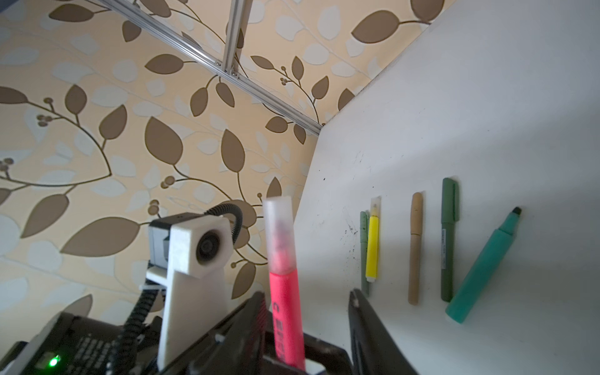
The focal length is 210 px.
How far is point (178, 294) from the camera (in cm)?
14.3
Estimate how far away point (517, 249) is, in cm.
19.3
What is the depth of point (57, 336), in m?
0.148
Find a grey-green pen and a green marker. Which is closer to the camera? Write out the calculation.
Grey-green pen: pixel (363, 247), depth ≈ 36.2 cm
Green marker: pixel (483, 266), depth ≈ 20.7 cm
Depths: 20.7 < 36.2
Closer to the camera: green marker
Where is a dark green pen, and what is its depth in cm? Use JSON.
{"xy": [448, 243], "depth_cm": 24.6}
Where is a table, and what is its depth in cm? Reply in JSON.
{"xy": [455, 113], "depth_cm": 31.4}
